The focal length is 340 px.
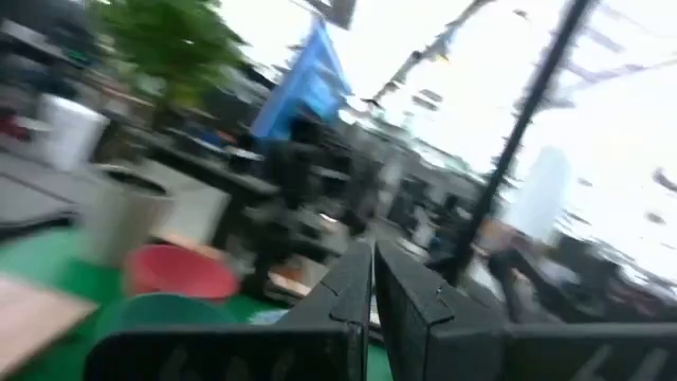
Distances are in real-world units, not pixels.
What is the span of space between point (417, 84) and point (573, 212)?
2.130 m

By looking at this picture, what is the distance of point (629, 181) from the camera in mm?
3386

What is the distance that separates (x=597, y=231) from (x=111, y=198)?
4167 millimetres

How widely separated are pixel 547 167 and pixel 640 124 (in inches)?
44.18

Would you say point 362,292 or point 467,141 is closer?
point 362,292

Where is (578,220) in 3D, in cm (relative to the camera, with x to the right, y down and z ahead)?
(245.5, 27.7, 352.3)

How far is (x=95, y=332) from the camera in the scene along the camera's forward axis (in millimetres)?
397

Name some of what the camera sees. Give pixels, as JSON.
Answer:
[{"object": "red bowl", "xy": [181, 272]}]

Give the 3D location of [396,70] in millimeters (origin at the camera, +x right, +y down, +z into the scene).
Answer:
(603, -1364, 3776)

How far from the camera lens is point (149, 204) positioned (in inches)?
19.90

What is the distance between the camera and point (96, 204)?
1.615 feet

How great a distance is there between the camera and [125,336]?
3.4 centimetres

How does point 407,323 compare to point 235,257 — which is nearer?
point 407,323

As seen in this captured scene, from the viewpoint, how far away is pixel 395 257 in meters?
0.090

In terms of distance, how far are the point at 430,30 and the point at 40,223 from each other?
3810mm

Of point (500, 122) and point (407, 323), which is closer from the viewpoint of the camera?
point (407, 323)

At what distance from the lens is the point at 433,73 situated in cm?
381.5

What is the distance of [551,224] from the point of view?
10.522ft
